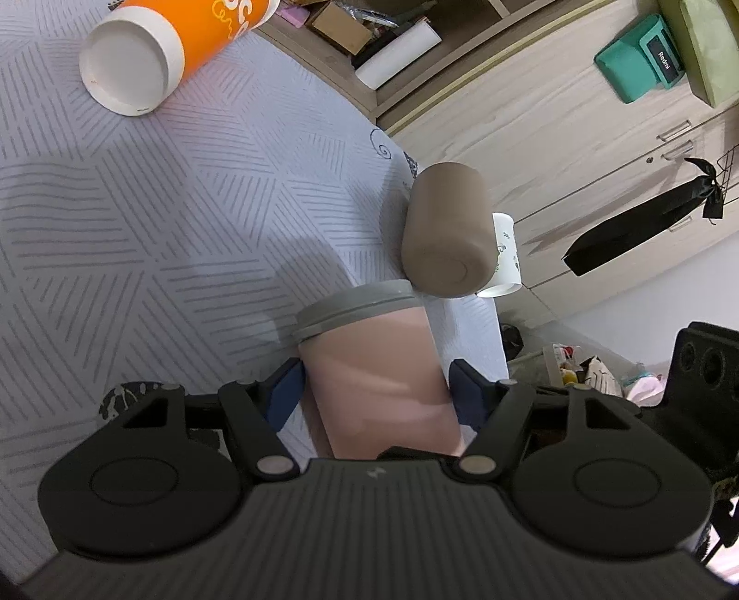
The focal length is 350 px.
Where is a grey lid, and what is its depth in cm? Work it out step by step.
Location: (357, 307)
Opposite edges: (297, 324), (412, 289)
Size in the image = √((412 − 297)² + (324 − 289)²) = 120 px
Real size ≈ 5.0 cm
Distance = focal length × real size ÷ size in the image = 350 × 5.0 ÷ 120 = 14.6 cm
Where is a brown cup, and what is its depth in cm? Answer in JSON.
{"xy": [446, 236], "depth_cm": 22.7}
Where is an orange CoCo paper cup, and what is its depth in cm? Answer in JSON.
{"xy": [162, 51], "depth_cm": 9.8}
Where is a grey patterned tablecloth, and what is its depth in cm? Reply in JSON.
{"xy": [139, 208], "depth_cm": 12.3}
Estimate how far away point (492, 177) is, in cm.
64.8
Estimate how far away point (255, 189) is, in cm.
18.1
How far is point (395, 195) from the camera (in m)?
0.306
